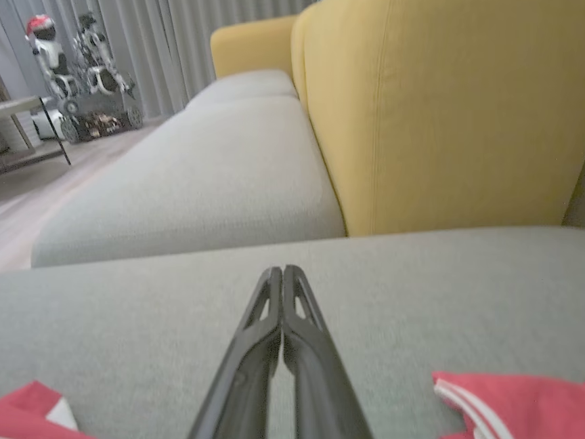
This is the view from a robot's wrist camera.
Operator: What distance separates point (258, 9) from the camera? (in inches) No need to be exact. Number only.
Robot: 127
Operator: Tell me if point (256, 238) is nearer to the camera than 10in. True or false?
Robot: false
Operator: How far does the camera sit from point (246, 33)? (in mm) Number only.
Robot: 2548
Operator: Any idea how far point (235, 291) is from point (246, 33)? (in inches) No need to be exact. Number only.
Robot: 105
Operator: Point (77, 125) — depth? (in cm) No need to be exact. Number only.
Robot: 289
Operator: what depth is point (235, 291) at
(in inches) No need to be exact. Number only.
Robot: 12
